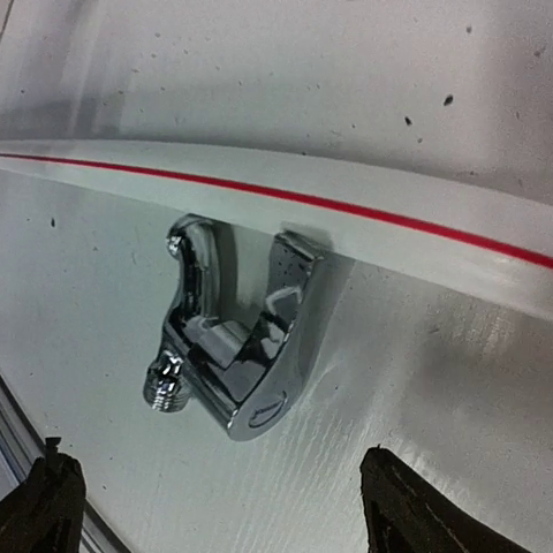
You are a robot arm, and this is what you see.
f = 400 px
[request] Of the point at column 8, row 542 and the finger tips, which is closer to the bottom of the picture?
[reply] the point at column 8, row 542
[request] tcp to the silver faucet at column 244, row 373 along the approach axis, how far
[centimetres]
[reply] 2.7cm
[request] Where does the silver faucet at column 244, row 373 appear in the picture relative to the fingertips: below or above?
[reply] above
